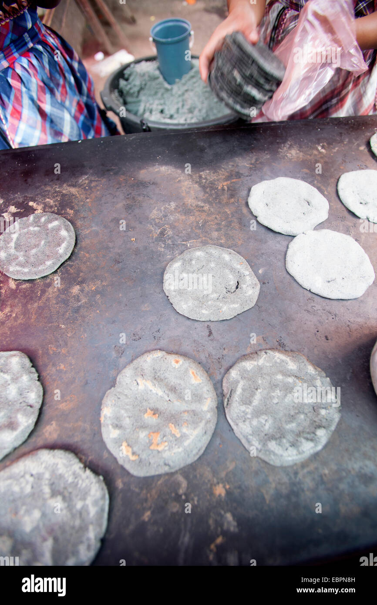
[INFO] the blue plastic cup at pixel <173, 47> distance to camera: 0.662 m
[INFO] the gray corn dough at pixel <158, 413> z-depth: 0.331 m
[INFO] farther target (the surface at <131, 285>, the surface at <81, 189>): The surface at <81, 189>
[INFO] the surface at <218, 420> depth: 0.327 m
[INFO] the surface at <90, 249> depth: 0.421 m
